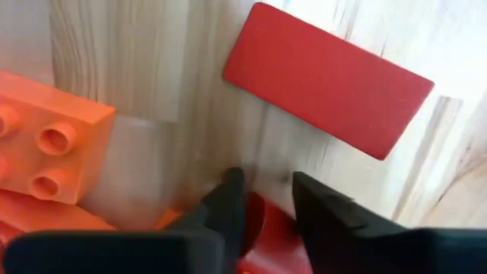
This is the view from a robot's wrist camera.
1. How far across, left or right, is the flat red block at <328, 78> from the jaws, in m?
right by 0.016 meters
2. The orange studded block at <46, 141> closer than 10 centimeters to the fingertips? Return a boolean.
true
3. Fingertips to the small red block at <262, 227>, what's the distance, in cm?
roughly 2.7 centimeters
